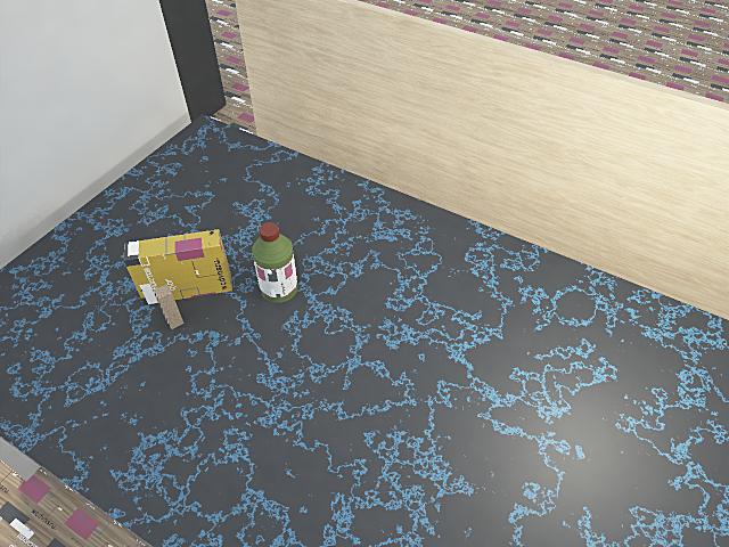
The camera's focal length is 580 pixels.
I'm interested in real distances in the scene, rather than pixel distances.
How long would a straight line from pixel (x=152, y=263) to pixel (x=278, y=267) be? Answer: 7.8 in
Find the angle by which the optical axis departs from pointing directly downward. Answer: 40°
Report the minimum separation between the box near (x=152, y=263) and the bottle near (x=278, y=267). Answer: 1.9 in
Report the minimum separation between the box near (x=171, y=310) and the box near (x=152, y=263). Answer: 1.3 in
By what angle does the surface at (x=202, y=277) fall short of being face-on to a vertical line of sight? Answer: 90°
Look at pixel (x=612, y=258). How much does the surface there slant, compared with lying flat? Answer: 90°
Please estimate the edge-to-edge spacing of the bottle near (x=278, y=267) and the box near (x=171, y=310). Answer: 5.3 in
